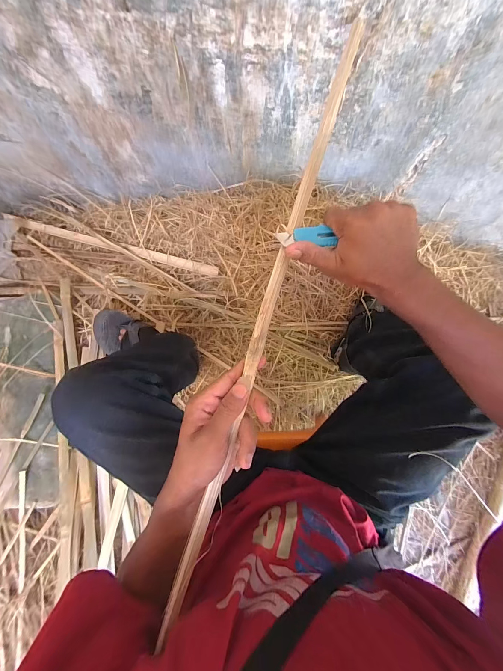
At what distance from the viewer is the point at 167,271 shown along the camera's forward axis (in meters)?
0.848

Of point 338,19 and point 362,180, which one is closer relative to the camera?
point 338,19

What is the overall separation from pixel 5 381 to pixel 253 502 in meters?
0.789

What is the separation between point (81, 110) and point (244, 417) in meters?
0.705

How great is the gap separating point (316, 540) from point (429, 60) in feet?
2.316

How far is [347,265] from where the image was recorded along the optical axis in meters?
0.284

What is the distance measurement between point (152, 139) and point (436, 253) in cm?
77.1

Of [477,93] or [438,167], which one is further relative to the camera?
[438,167]

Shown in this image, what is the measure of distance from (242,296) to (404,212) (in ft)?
1.792

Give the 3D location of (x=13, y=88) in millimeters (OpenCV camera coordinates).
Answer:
(-465, -483, 548)

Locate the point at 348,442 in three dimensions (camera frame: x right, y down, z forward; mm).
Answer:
(163, 179, 470)

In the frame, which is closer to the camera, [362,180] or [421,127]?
[421,127]

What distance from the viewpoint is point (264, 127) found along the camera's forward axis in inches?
22.20

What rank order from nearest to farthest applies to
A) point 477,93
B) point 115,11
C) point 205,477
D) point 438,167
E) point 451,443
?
point 205,477, point 451,443, point 115,11, point 477,93, point 438,167

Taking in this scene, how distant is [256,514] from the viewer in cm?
42.0

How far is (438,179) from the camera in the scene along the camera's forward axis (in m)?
0.636

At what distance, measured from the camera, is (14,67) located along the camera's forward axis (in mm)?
503

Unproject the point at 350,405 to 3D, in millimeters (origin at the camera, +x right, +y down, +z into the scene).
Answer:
(169, 119, 476)

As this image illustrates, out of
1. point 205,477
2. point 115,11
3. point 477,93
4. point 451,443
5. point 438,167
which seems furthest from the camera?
point 438,167

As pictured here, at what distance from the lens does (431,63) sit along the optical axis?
42.0 centimetres

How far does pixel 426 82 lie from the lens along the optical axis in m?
0.446

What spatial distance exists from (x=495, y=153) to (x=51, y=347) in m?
1.138

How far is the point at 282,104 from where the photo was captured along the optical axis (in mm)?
516
